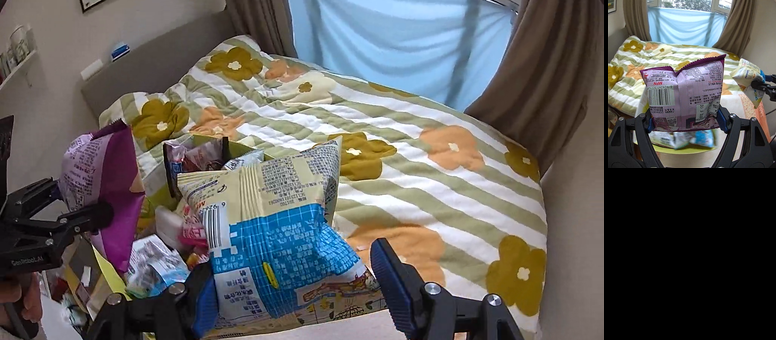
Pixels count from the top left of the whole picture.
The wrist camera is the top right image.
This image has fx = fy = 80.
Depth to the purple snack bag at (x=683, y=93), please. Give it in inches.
About 3.1 in

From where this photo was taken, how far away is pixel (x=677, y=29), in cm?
About 112.9 cm

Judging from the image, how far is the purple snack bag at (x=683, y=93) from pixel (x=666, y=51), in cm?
About 108.4 cm

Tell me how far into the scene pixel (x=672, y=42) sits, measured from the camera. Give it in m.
About 1.292 m

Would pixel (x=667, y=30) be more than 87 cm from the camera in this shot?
Yes

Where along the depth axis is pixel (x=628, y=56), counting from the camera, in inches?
About 28.9 in

